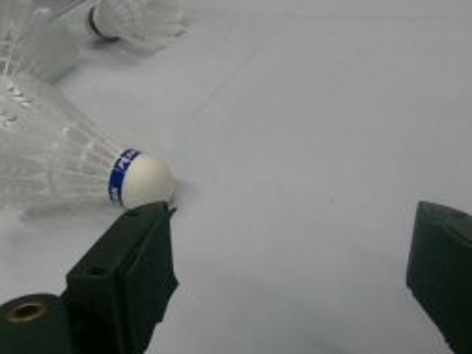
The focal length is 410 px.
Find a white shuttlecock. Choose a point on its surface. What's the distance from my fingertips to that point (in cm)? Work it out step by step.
Where the fingertips would meet: at (290, 250), depth ~ 11.2 cm
White shuttlecock: at (138, 19), depth ~ 31.7 cm
Forward = object depth - fingertip depth = 31.7 - 11.2 = 20.5 cm
Right of the fingertips ~ -10.2 cm
Down from the fingertips ~ -16.7 cm
Straight-line distance = sqrt(forward**2 + right**2 + down**2) = sqrt(20.5**2 + (-10.2)**2 + (-16.7)**2) = 28.3 cm
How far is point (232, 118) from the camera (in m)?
0.22
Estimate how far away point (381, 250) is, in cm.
14.9
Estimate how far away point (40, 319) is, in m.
0.07
